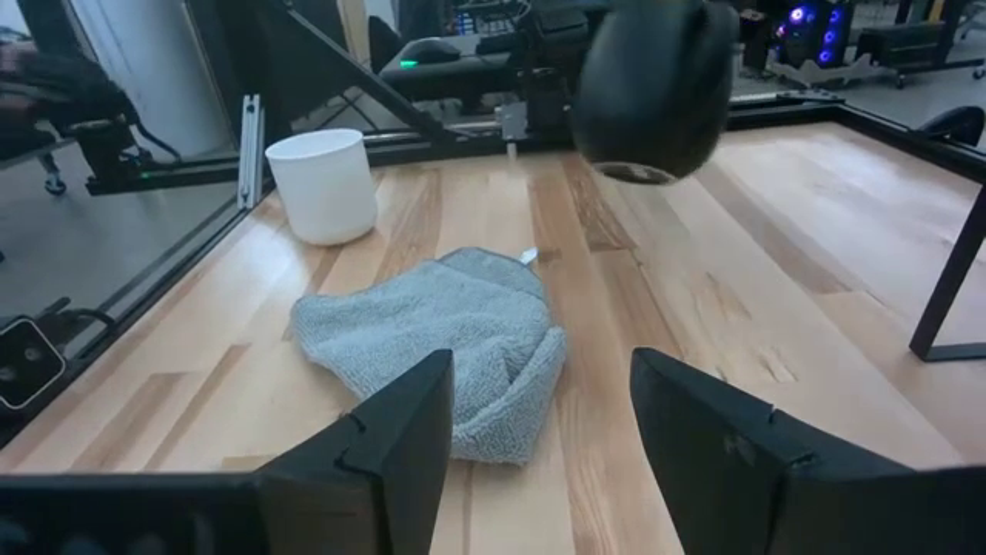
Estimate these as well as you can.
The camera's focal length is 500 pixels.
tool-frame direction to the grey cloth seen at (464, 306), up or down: Down.
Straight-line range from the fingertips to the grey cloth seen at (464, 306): 237 mm.
